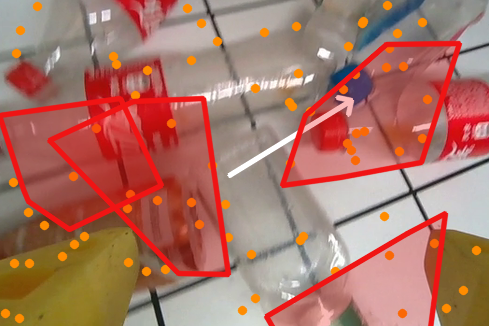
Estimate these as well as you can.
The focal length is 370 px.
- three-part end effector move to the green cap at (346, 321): Right: 1.5 inches; down: 4.8 inches; forward: 2.4 inches
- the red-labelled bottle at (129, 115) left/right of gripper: Left
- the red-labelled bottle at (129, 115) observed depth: 8.4 inches
